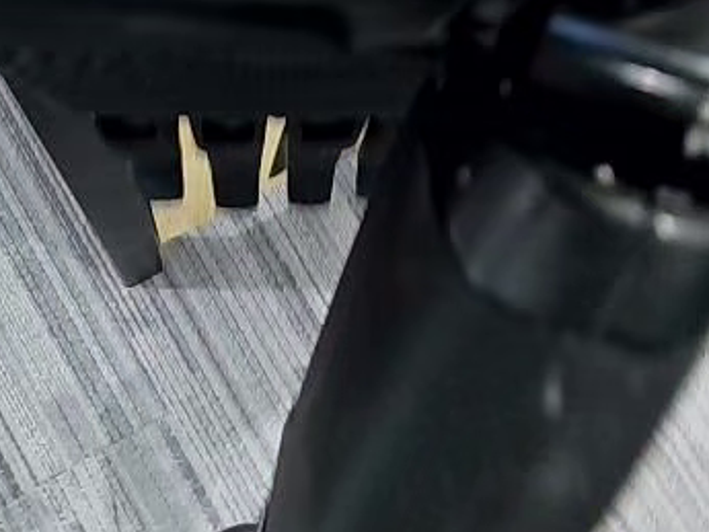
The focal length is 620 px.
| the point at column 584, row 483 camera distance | 5 centimetres |
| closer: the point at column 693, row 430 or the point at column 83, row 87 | The point at column 83, row 87 |
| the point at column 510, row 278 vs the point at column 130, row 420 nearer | The point at column 510, row 278 |
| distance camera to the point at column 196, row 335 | 60 centimetres |
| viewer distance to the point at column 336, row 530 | 6 centimetres |
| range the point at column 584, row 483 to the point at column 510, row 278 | 2 centimetres |
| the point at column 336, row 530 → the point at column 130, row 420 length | 57 centimetres |
